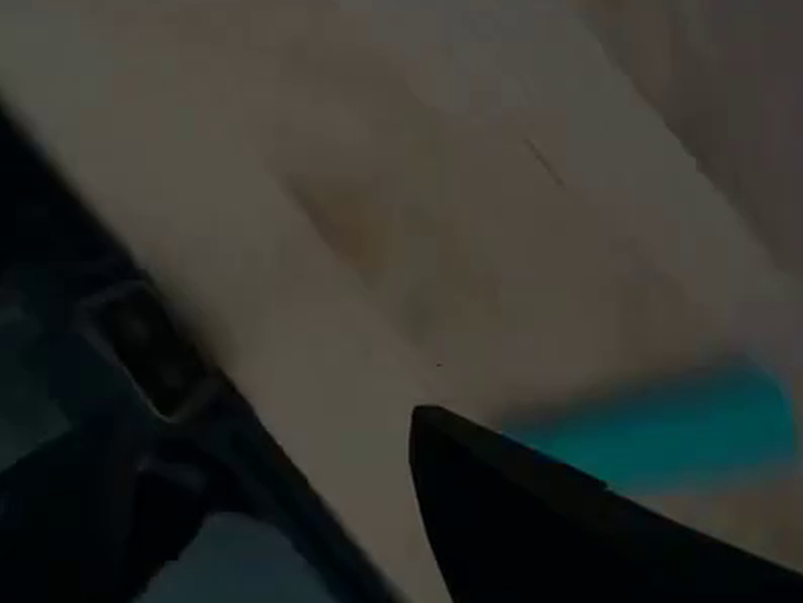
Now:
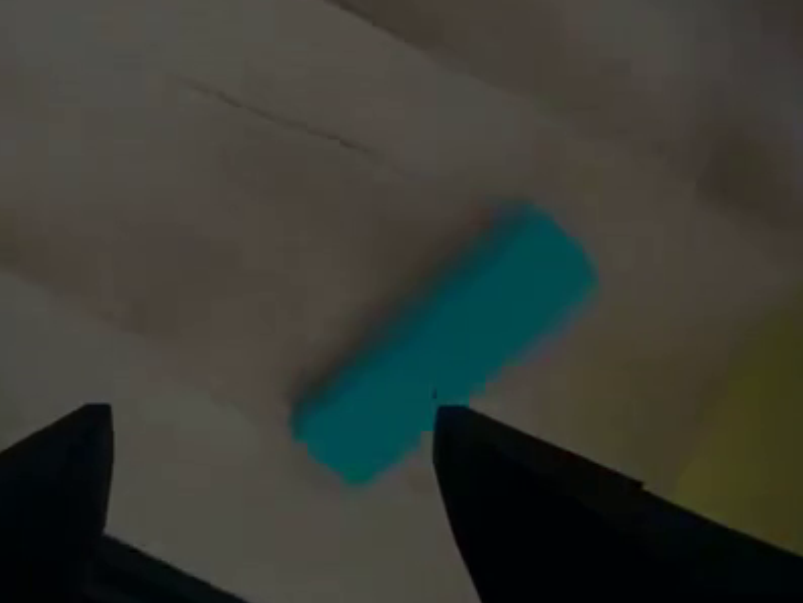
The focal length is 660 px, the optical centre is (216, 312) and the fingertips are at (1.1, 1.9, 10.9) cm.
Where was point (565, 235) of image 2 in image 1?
[781, 410]
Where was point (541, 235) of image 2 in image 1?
[762, 399]
